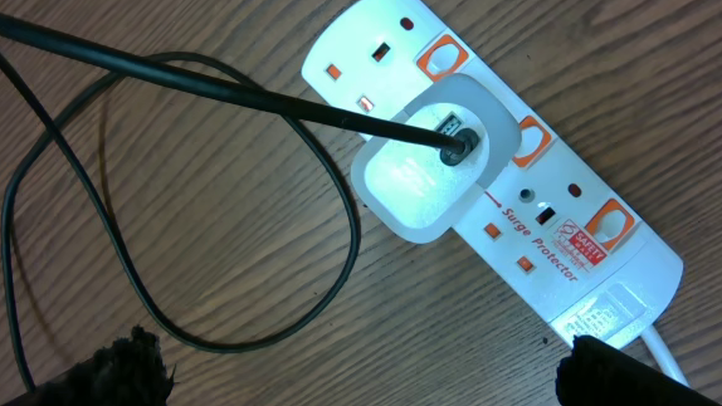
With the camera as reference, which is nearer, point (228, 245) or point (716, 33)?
point (716, 33)

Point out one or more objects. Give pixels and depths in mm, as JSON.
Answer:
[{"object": "white adapter", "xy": [433, 170], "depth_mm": 164}]

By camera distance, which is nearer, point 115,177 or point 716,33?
point 716,33

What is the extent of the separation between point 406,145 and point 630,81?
0.407 ft

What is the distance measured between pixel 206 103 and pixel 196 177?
0.046m

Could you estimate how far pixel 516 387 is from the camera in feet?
0.758

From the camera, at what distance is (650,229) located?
0.185 metres

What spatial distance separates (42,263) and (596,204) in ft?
1.164

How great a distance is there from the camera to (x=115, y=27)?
25.4 centimetres

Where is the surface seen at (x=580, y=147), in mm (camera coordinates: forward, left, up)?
(205, -113, 28)

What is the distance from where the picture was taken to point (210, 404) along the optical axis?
27.9cm

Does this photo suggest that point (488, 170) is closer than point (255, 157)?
Yes

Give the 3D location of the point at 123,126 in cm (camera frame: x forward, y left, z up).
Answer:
(26.2, 15.1, 4.9)

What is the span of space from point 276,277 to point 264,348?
0.050m

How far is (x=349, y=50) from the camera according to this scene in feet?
0.651

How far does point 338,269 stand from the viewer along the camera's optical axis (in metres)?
0.245

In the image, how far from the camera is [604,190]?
18.7 cm

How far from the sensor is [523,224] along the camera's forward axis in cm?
19.1
